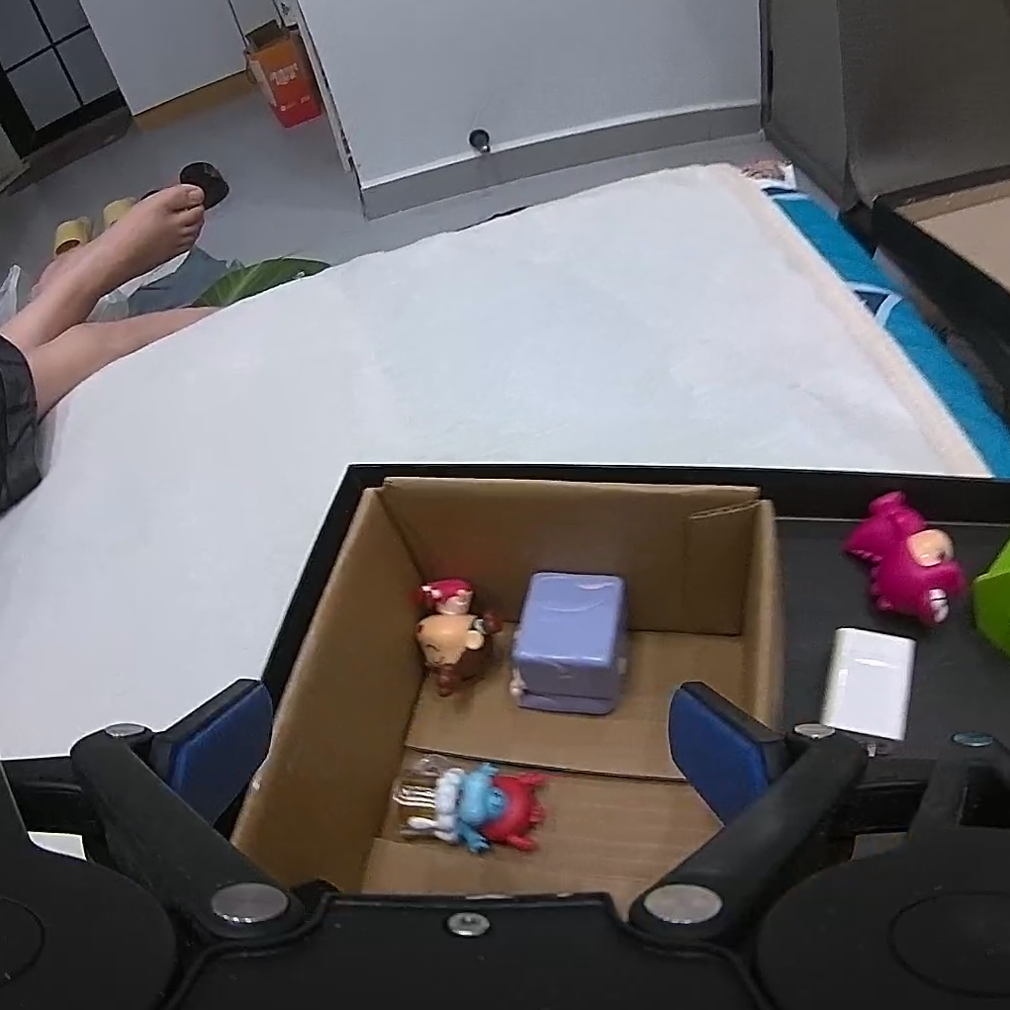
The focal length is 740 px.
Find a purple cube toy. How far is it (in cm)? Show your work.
Position in the image: (571, 626)
Edge pixels: (565, 711), (572, 574)
Span in the image = √((572 - 565)² + (711 - 574)²) = 137 px
True span ≈ 5.7 cm
Depth = focal length × true span / span in the image = 740 × 5.7 / 137 = 30.8 cm
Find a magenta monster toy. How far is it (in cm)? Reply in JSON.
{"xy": [917, 577], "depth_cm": 27.6}
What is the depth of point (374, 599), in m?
0.29
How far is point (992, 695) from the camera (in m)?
0.26
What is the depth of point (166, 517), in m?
0.44
